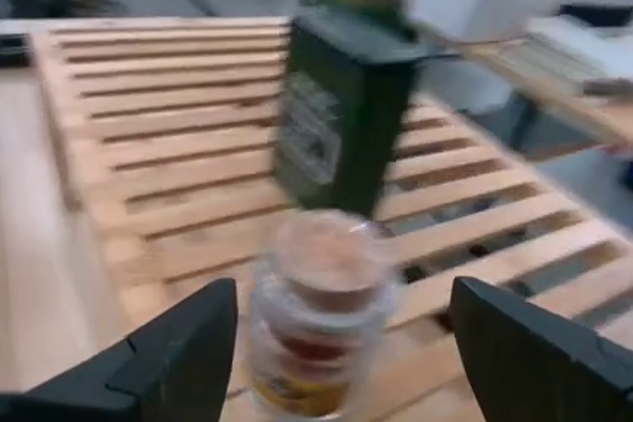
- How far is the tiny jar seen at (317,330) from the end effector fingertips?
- The tiny jar seen at (317,330) is located 0.012 metres from the end effector's fingertips.
